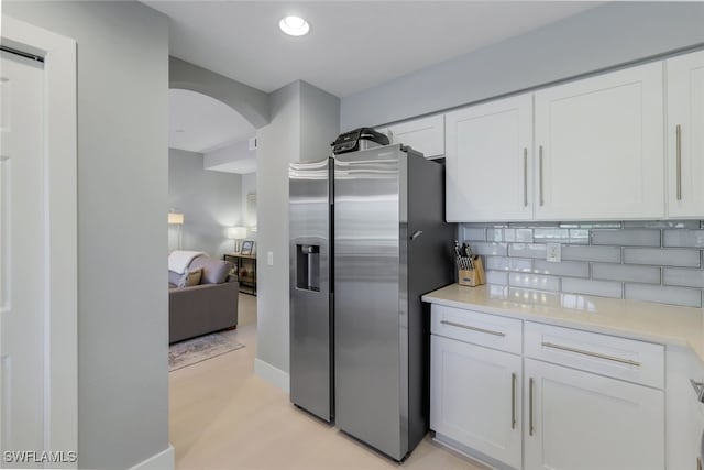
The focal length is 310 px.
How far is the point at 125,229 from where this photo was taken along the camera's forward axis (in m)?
1.53

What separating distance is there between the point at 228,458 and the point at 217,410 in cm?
56

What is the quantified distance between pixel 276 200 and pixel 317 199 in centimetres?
65

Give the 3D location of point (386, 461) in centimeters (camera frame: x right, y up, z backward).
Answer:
(20, -130, -176)

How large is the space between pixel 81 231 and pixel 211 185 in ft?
17.8

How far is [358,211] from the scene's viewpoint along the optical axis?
1893 mm

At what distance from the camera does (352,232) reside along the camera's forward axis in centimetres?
192

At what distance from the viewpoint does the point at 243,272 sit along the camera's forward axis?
6.49 meters

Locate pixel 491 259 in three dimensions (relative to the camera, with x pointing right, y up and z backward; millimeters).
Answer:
(1008, -175, -2227)

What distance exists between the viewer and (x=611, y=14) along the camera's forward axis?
1.59m

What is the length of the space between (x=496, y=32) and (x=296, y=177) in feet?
5.06

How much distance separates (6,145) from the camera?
1245mm

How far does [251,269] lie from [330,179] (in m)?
4.88

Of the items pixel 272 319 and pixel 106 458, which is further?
pixel 272 319

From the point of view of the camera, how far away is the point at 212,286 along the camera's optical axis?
374 centimetres

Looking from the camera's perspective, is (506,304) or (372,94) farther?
(372,94)

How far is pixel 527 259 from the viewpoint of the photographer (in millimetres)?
2062

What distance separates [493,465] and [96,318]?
7.12 ft

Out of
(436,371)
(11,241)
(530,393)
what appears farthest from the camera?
(436,371)

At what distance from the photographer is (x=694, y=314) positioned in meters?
1.48

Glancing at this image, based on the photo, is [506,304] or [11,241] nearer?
[11,241]

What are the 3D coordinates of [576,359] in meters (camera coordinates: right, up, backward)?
(1.03, -0.57, -1.41)

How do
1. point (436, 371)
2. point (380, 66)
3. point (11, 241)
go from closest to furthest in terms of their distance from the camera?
1. point (11, 241)
2. point (436, 371)
3. point (380, 66)
